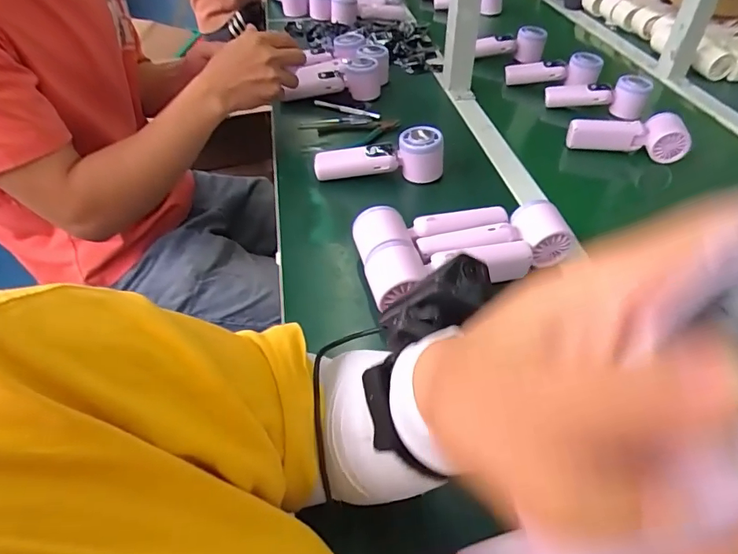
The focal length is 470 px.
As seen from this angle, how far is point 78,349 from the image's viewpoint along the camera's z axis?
0.644ft

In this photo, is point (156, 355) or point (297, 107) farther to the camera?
point (297, 107)

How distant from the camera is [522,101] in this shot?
88.1 centimetres

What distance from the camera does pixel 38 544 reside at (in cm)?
16.0

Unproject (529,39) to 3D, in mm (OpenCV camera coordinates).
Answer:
(326, -479, 910)

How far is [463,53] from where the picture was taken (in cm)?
84.9

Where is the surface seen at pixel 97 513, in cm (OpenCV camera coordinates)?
(-9.2, 8.1, 17.4)

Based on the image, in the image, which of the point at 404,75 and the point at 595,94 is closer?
the point at 595,94

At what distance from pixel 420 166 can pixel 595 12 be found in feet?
2.849

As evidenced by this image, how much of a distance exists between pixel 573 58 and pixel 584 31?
0.480 meters

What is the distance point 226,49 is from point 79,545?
0.632m

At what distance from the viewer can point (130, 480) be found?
0.186 meters

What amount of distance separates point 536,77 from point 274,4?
0.773 m

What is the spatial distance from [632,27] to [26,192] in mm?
1189

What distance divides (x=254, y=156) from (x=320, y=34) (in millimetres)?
435

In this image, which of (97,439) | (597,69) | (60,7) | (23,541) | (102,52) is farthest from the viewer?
(597,69)

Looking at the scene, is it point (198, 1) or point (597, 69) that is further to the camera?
point (198, 1)

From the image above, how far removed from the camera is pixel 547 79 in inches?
32.56

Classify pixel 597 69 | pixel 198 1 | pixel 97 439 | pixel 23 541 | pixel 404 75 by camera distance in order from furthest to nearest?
pixel 198 1, pixel 404 75, pixel 597 69, pixel 97 439, pixel 23 541

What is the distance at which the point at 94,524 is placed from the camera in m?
0.172

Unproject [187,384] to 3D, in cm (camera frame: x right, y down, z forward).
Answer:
(-7.9, 4.7, 21.9)

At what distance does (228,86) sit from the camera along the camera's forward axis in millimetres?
615

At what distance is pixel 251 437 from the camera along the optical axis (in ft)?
0.766
